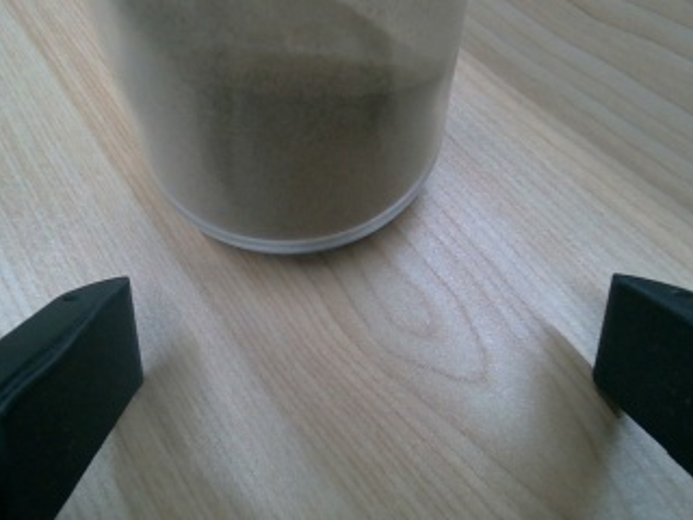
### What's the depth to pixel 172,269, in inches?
5.5 in.

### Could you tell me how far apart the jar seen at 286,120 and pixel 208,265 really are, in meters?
0.061 m.

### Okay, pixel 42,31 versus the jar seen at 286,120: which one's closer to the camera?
The jar seen at 286,120.

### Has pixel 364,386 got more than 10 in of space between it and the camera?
Nope.

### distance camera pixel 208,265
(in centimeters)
14.1 cm.

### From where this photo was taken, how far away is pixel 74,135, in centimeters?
16.3 cm.

